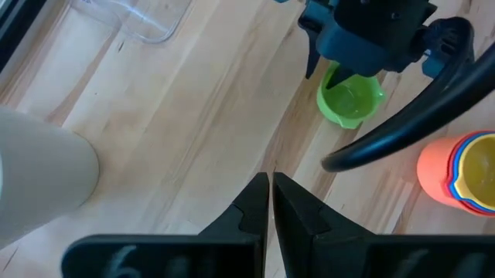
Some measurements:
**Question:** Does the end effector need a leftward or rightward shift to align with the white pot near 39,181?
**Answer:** Left, no doubt.

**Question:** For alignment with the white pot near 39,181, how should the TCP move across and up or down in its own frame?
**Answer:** Go 167 mm left and 36 mm down.

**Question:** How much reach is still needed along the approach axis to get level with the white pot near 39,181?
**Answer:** It's 66 mm.

